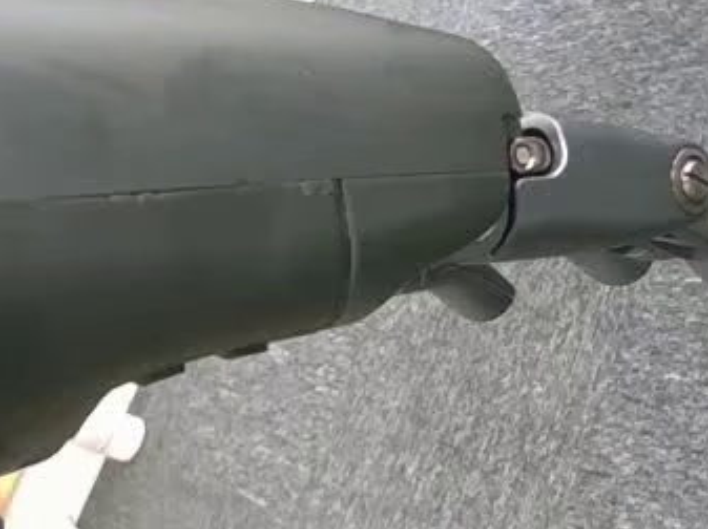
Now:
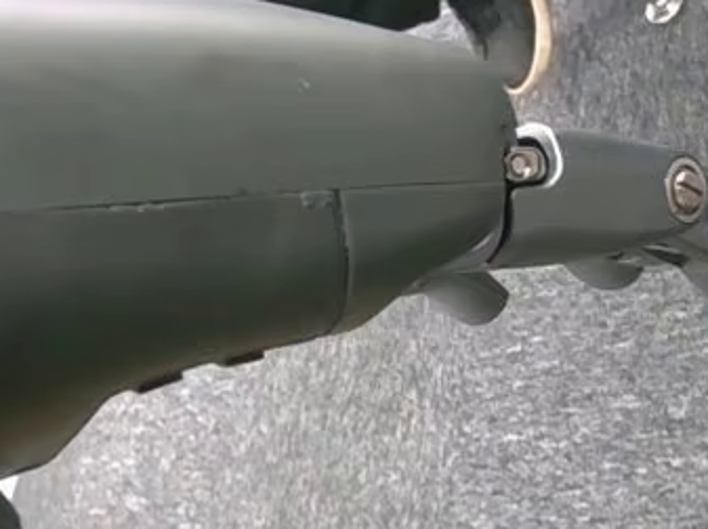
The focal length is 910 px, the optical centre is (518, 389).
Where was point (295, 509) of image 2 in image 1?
[424, 401]
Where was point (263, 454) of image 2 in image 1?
[401, 337]
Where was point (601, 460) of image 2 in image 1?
out of view
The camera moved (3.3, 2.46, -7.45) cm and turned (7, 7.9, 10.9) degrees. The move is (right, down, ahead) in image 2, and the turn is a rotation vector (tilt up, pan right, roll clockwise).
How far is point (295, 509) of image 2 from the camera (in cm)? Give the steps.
Same point in image 1: (424, 401)
Lens distortion: small
Without the rotation = (424, 401) rotated by (-7, -7.9, -10.9) degrees = (308, 545)
Shift in y = 545 - 509 = 36 px
Pixels from centre = 545 - 389 = 156 px
Depth = (focal length * move down - pixels from centre * move ahead) / shift = (910 * 2.46 - 156 * (-7.45)) / 36 = (2238.6 - (-1162.2)) / 36 = 3400.8 / 36 = 94.5 cm
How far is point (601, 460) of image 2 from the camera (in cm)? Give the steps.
Same point in image 1: out of view, so can't triangulate
Depth by eye ~ 75.6 cm
